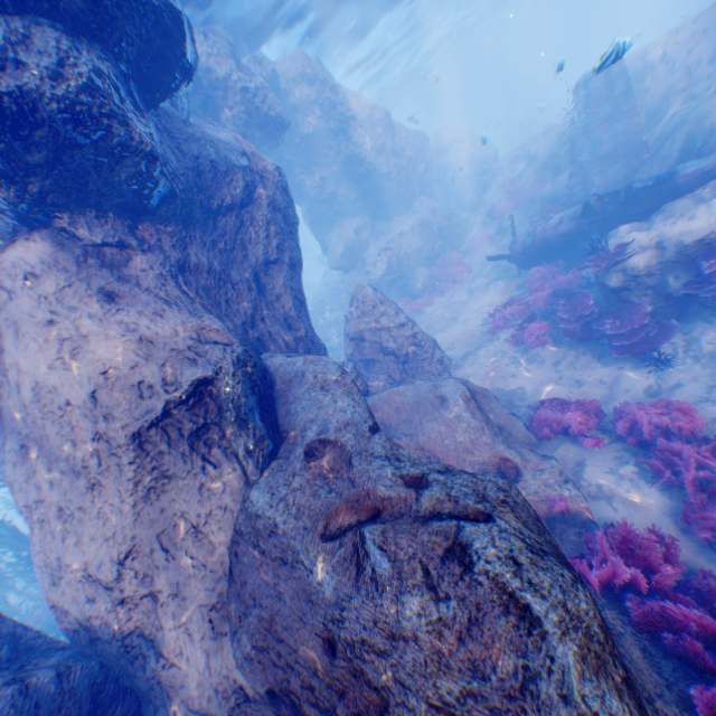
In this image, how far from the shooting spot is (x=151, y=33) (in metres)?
5.20

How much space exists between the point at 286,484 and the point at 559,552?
297cm

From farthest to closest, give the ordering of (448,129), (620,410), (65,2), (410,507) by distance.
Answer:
(448,129)
(620,410)
(65,2)
(410,507)

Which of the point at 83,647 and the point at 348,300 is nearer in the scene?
the point at 83,647

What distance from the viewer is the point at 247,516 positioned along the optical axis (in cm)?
434

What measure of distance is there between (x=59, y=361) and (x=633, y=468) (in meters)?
9.30

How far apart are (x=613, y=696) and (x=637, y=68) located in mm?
19891

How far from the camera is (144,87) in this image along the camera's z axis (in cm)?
570

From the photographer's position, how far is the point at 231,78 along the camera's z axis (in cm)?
1154

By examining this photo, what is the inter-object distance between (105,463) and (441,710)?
4463 mm

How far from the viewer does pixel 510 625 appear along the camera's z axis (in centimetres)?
249

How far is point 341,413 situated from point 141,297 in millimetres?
3563

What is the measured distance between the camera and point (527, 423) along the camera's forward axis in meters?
8.94

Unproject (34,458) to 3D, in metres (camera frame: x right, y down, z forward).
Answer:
(-4.51, 1.40, 4.99)

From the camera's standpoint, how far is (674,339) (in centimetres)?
817

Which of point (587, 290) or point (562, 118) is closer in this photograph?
point (587, 290)

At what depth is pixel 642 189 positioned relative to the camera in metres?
10.5

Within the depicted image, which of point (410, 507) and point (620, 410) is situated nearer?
point (410, 507)

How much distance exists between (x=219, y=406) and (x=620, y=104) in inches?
639

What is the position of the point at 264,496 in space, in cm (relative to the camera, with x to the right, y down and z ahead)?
(-113, 167, 432)

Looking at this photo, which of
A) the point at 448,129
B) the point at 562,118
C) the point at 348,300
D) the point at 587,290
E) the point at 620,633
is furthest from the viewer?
the point at 562,118

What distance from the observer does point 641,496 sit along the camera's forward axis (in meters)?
5.91

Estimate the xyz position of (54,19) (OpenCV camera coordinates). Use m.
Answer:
(-3.73, -4.15, 4.39)
